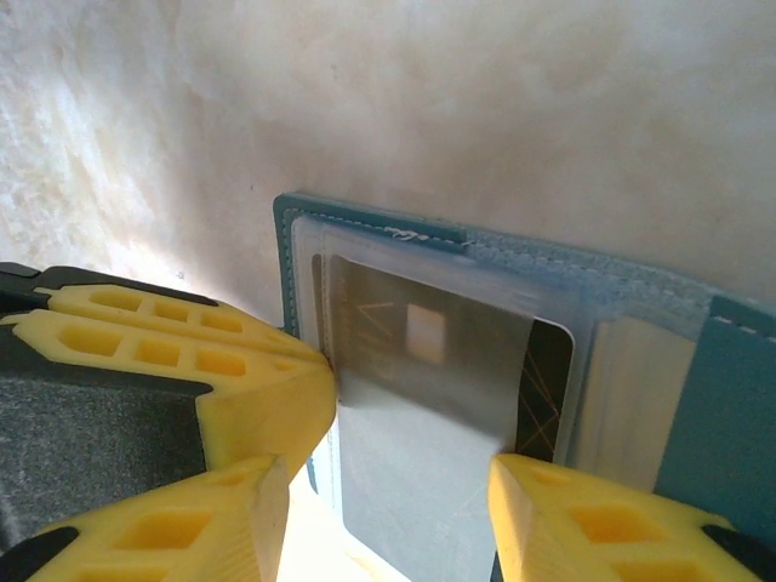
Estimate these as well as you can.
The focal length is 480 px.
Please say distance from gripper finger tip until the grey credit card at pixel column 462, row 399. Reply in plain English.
22 mm.
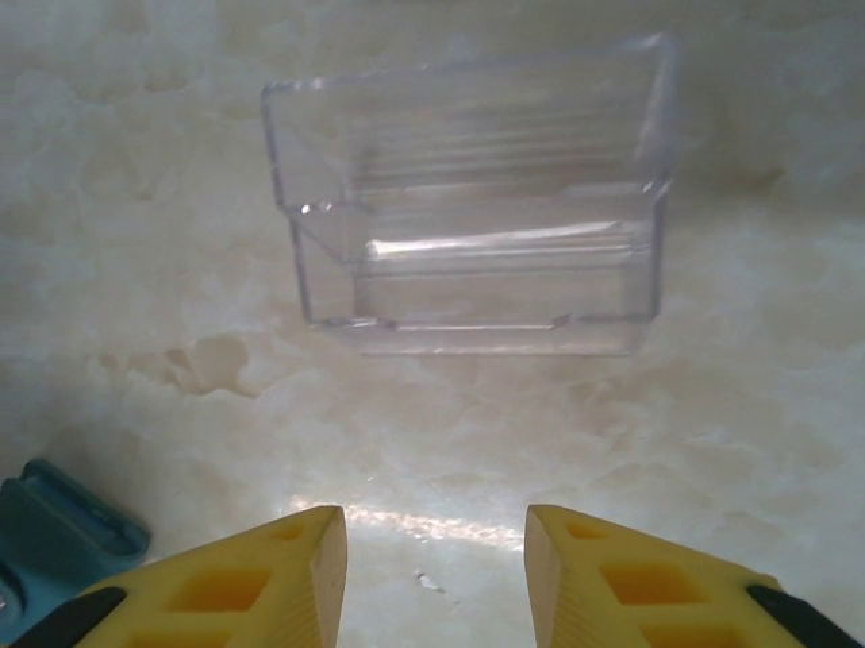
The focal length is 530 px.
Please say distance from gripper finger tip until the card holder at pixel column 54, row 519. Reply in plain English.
223 mm.
